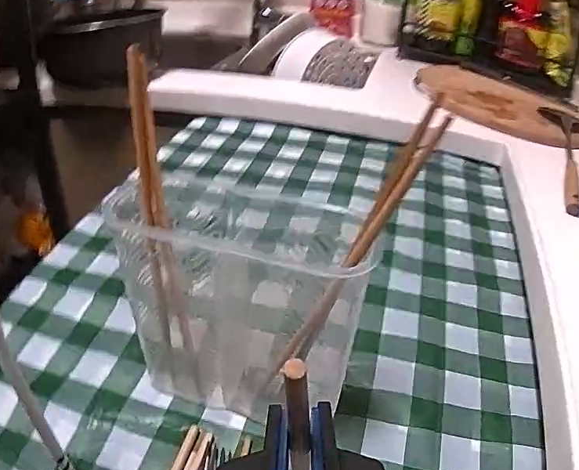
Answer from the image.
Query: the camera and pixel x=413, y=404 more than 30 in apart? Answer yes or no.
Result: No.
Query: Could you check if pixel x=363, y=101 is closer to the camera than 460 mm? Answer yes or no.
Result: No.
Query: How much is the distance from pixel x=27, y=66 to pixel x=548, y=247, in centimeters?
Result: Approx. 85.6 cm.
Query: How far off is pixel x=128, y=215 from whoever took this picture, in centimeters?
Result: Approx. 27.4 cm.
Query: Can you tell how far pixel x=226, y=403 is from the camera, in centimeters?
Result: Approx. 32.0 cm.
